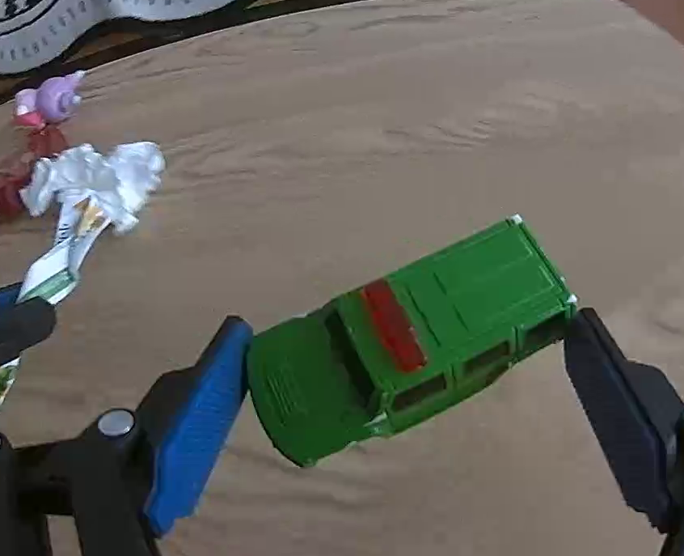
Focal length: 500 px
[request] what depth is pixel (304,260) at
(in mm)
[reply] 268 millimeters.
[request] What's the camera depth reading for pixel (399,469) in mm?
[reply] 198 millimeters.
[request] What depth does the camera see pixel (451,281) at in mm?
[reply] 106 millimeters.
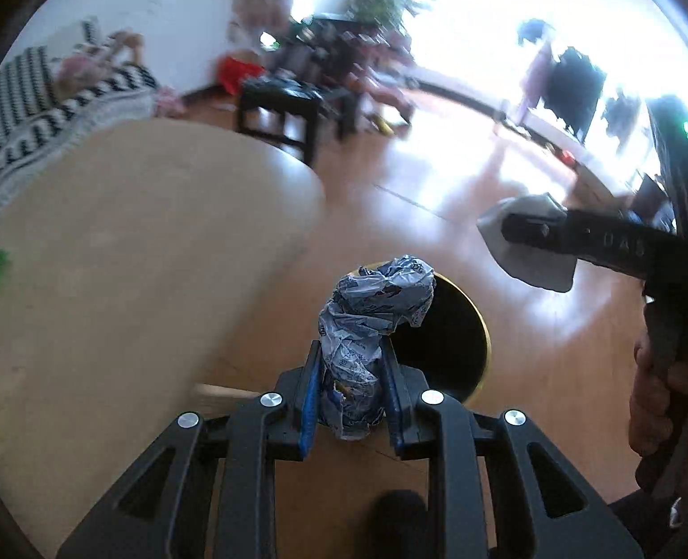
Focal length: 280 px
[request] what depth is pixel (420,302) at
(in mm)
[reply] 118 millimeters.
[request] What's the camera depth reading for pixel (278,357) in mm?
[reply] 569 millimeters.
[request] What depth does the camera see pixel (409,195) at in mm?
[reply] 999 millimeters.
